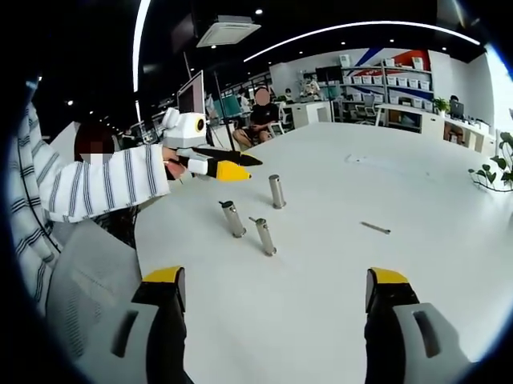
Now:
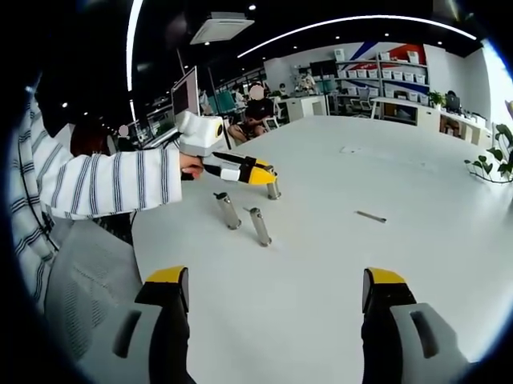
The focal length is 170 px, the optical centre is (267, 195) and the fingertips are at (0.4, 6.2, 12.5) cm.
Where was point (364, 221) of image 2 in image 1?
[368, 232]
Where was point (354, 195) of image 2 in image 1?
[359, 205]
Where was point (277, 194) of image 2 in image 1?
[282, 203]
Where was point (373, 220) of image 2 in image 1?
[378, 231]
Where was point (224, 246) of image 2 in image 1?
[228, 254]
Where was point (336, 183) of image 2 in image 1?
[340, 193]
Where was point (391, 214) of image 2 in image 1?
[395, 225]
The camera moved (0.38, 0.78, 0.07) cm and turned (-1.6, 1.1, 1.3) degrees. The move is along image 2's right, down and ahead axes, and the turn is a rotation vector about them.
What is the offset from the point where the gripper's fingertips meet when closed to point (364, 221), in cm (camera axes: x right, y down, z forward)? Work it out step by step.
Match in image 1: (368, 232)
Lens distortion: too large to triangulate
Estimated depth ≈ 23.2 cm
Right of the camera ≈ 15.1 cm
Down from the camera ≈ 4.0 cm
From the fingertips = (right, down, depth) − fingertips = (15.1, 4.0, 23.2) − (0.4, 6.2, 12.5) = (14.7, -2.2, 10.7) cm
If I closed now, would that point be between the fingertips? no
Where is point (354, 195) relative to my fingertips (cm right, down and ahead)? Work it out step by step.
Match in image 1: (359, 205)
Lens distortion: too large to triangulate
Estimated depth ≈ 28.8 cm
Right of the camera ≈ 16.2 cm
Down from the camera ≈ 0.0 cm
From the fingertips = (right, down, depth) − fingertips = (16.2, 0.0, 28.8) − (0.4, 6.2, 12.5) = (15.8, -6.2, 16.3) cm
If I closed now, would that point be between the fingertips? no
